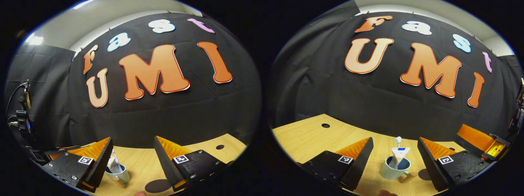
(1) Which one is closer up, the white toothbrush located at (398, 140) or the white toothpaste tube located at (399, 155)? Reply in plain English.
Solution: That would be the white toothpaste tube.
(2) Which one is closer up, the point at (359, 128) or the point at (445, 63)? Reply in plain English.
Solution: That would be the point at (445, 63).
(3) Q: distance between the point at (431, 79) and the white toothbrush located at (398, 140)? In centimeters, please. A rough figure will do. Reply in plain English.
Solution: About 43 centimetres.
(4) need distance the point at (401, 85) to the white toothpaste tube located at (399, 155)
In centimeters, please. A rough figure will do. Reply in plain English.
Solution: Close to 42 centimetres.
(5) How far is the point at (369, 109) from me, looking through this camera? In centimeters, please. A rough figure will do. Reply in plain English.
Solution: It's 54 centimetres away.
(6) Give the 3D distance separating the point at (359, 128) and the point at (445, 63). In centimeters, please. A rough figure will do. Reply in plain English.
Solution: About 77 centimetres apart.
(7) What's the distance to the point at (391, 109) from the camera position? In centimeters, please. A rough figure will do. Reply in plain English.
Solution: It's roughly 53 centimetres from the lens.
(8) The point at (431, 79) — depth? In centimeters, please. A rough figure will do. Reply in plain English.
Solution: Looks like 48 centimetres.
